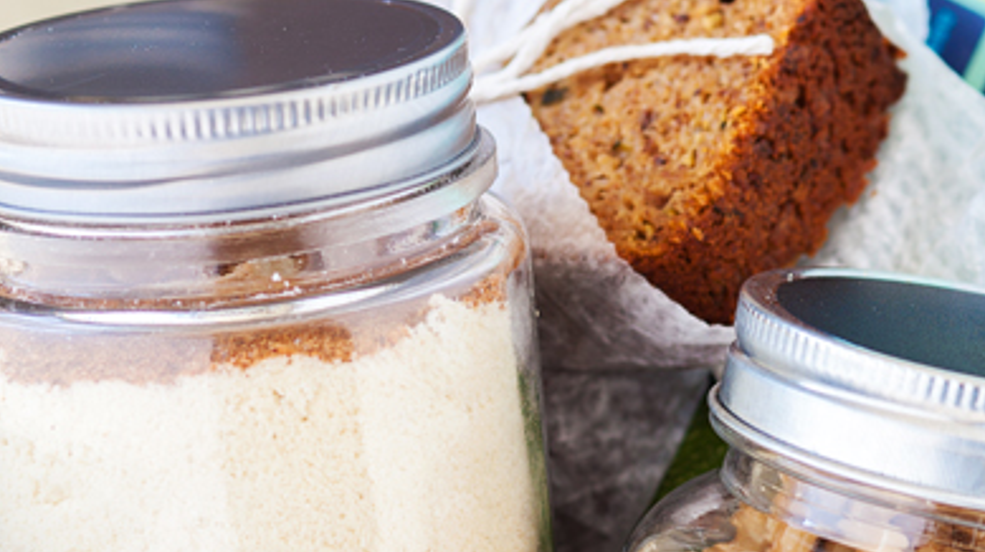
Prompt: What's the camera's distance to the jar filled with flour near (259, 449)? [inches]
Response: approximately 17.1 in

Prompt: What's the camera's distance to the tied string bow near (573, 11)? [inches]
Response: approximately 19.7 in

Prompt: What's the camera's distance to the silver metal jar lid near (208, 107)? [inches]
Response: approximately 16.5 in

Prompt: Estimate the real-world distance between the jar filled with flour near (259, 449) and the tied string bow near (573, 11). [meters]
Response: approximately 0.104 m

